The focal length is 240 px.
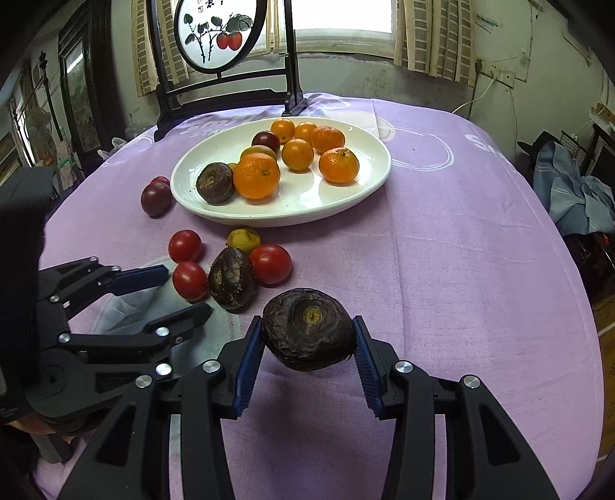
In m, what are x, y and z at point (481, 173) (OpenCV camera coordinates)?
(0.253, -0.130, 0.262)

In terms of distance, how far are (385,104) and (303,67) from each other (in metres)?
0.66

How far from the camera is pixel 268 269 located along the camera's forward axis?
159 mm

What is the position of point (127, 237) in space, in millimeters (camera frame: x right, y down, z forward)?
(-216, -29, 220)

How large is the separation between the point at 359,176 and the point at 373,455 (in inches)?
9.99

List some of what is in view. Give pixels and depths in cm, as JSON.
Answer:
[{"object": "dark wrinkled fruit", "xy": [308, 335], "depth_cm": 10.5}]

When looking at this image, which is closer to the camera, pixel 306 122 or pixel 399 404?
pixel 399 404

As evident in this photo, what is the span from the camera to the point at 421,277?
17.0cm

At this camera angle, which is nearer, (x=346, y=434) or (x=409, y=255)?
(x=346, y=434)

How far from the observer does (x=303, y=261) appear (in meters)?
0.19

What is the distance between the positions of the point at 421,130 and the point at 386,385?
0.43 m

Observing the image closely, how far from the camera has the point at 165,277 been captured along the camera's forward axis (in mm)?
177

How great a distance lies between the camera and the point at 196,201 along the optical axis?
0.729 feet

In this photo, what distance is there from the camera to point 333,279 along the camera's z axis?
175 mm

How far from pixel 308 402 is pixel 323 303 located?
6.2cm

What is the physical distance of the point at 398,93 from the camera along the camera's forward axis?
0.81 meters

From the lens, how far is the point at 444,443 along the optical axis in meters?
0.09

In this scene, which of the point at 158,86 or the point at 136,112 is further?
the point at 136,112
